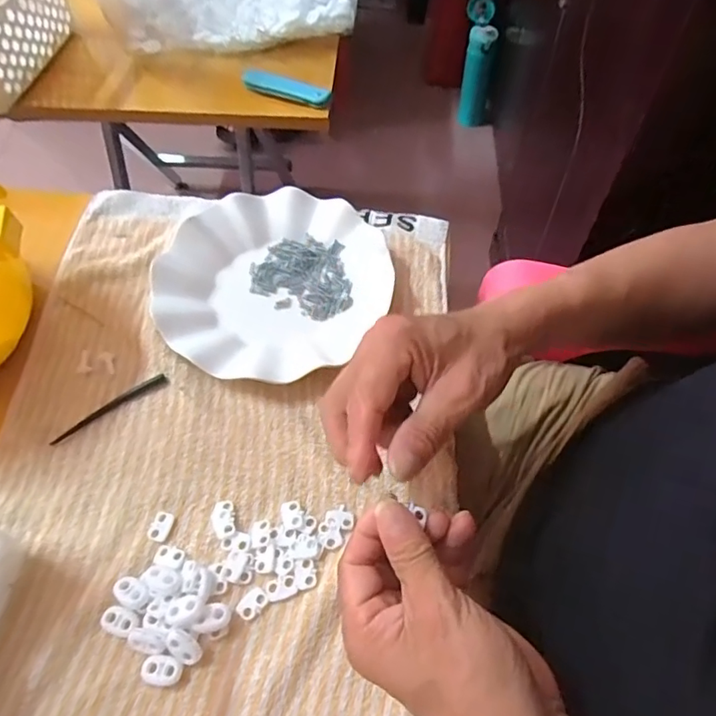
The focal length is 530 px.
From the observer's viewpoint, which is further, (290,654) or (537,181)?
(537,181)

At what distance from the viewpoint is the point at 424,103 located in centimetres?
146.6

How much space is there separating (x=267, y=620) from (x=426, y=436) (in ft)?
0.495

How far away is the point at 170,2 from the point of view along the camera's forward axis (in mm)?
640

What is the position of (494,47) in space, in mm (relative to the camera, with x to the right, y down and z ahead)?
(304, -677, 1192)

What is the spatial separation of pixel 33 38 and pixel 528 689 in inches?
28.59

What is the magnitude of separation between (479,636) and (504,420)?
0.220 metres

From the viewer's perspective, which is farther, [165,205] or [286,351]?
[165,205]

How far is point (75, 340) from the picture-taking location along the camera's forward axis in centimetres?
41.7

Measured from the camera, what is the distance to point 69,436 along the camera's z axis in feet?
1.219

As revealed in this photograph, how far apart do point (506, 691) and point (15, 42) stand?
702mm

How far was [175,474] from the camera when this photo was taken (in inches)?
14.12

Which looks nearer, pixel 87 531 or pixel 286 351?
pixel 87 531

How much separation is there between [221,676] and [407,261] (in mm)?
330

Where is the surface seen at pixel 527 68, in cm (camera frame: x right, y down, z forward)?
(38.5, -64.7, 121.7)

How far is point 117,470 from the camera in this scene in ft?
1.180

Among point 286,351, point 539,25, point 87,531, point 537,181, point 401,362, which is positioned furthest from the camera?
point 537,181

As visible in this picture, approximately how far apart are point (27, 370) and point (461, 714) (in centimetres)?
37.7

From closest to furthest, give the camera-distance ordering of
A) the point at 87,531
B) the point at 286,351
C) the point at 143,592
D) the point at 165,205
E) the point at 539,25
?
the point at 143,592 < the point at 87,531 < the point at 286,351 < the point at 165,205 < the point at 539,25

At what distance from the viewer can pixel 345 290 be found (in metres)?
0.430

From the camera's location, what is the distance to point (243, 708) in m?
0.283

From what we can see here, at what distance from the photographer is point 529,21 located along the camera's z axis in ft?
3.729

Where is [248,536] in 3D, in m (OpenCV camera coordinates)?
(-0.069, 0.115, 0.331)
